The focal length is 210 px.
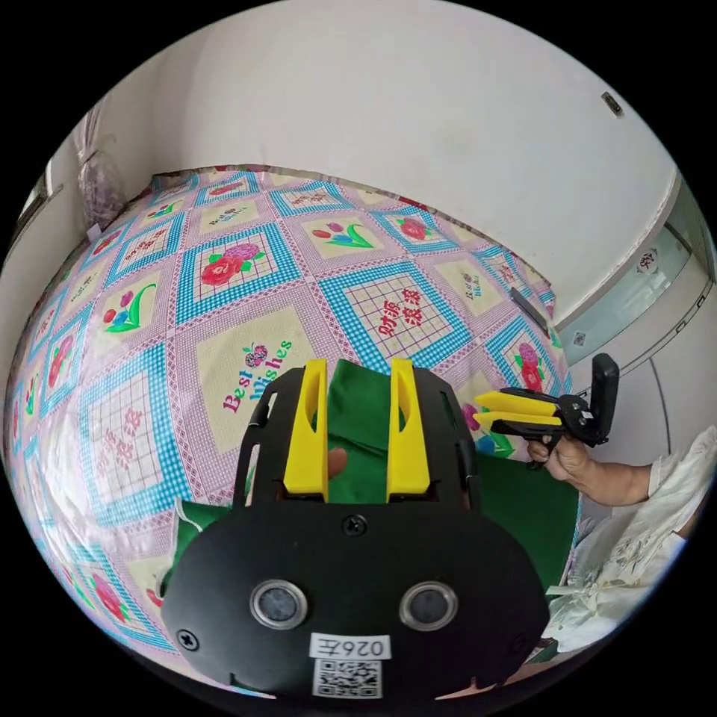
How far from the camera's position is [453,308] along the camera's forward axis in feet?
1.497

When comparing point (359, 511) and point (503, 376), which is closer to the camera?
point (359, 511)

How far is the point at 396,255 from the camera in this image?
1.607 ft

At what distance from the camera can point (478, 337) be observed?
43.7 cm

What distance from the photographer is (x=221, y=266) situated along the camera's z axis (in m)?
0.358

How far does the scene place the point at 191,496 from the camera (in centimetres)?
19.4

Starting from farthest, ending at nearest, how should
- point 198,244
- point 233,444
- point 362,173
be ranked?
point 362,173, point 198,244, point 233,444

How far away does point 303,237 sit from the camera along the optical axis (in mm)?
444

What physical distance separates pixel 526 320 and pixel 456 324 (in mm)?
347

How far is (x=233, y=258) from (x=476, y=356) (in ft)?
1.839

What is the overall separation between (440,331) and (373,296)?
0.154 metres

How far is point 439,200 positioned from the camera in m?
0.581

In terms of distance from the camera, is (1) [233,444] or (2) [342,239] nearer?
(1) [233,444]

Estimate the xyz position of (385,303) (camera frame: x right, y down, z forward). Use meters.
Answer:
(0.047, -0.120, 0.407)

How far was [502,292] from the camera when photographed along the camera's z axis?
0.573m

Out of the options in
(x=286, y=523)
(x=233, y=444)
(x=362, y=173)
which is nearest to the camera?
(x=286, y=523)

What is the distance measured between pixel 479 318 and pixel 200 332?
23.26 inches

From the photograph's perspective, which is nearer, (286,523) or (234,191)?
(286,523)

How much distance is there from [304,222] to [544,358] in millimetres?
785

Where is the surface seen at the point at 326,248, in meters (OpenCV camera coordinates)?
(-0.081, -0.267, 0.442)

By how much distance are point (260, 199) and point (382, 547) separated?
30.78 inches

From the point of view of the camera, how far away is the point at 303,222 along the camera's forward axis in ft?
1.543

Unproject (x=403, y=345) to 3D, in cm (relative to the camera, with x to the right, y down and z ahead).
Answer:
(7.7, -3.4, 37.4)
